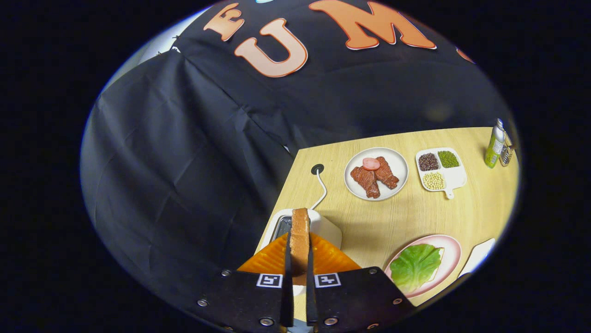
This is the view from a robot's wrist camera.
Input: Compare the depth of the white plate located at column 397, row 159 and the wooden table located at column 406, row 217. Which is farther?
Output: The white plate
Input: how far is it the white plate located at column 397, row 159 to the wooden table located at column 406, row 217
Output: 21.3 cm
Input: does point column 379, row 244 sit closer to the lens than point column 376, row 76 does
Output: Yep
Input: Range to the white toaster located at column 328, row 229?
Output: 28.7 cm
